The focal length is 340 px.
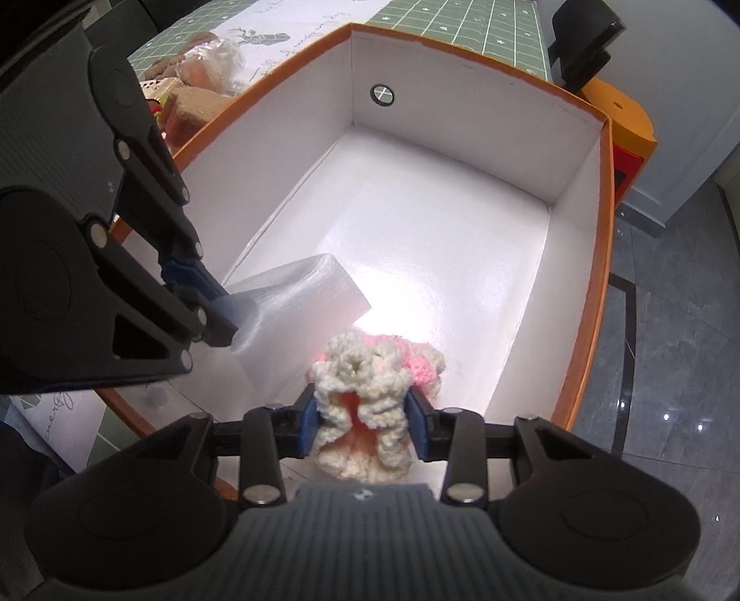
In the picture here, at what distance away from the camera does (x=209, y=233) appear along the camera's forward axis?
0.207 m

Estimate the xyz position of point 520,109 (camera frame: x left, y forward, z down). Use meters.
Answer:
(-0.114, 0.204, -0.149)

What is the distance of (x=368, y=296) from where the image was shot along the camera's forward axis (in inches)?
9.59

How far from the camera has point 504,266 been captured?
0.824 feet

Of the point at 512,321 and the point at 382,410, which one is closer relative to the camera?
the point at 382,410

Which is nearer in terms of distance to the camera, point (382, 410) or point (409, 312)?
point (382, 410)

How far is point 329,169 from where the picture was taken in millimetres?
286

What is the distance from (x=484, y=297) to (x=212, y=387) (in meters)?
0.201

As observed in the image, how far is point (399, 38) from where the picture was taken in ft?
0.646

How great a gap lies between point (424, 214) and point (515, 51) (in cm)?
40.2

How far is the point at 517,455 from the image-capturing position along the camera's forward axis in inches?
3.03

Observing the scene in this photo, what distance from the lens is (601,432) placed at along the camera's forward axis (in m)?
0.885

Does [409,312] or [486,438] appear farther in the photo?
[409,312]

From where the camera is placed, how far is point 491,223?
26.5cm

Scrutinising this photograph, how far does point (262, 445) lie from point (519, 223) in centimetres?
26.7

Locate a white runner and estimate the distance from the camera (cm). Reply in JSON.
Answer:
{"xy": [259, 41], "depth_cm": 40.0}

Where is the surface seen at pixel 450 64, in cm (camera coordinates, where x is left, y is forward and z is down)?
(-6.2, 19.9, -18.0)

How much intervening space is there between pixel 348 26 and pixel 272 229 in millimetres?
178
